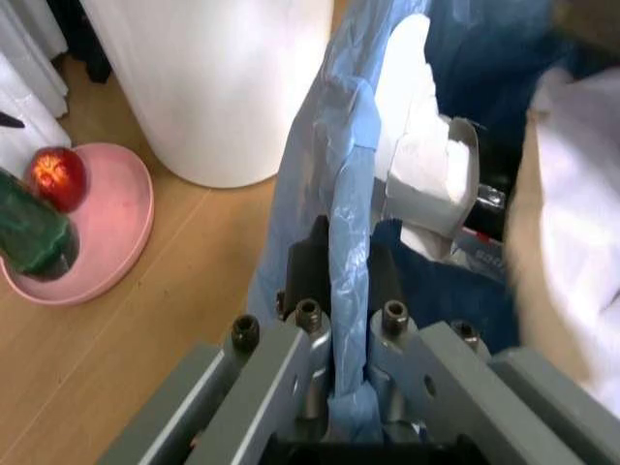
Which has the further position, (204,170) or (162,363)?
(204,170)

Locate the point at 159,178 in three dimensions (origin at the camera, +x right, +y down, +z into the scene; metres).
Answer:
(-0.255, -0.069, 0.534)

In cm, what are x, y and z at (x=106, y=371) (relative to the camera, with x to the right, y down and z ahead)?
(-27.3, 14.1, 41.7)

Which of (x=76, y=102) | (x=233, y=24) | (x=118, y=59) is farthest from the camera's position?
(x=76, y=102)

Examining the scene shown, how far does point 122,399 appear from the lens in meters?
0.406

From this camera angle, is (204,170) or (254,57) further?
(204,170)

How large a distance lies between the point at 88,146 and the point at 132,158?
7.1 cm

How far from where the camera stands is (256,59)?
0.378m

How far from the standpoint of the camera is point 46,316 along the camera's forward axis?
43.8cm

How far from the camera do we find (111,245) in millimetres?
474

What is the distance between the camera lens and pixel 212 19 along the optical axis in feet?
1.078

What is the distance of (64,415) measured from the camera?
39.5 cm

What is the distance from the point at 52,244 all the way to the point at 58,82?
0.270 m

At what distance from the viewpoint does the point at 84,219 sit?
0.490m

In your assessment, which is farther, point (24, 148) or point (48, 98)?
point (48, 98)

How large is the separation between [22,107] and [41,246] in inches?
6.14

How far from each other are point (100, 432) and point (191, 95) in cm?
34.2

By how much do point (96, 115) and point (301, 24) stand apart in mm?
432

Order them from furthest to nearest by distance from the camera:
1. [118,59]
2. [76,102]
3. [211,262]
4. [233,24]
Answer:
[76,102]
[211,262]
[118,59]
[233,24]

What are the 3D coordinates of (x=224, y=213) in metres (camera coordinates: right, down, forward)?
(-0.138, -0.024, 0.516)

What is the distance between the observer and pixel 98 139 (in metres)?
0.557

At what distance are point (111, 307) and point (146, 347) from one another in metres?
0.073

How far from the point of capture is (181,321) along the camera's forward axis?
0.447 m
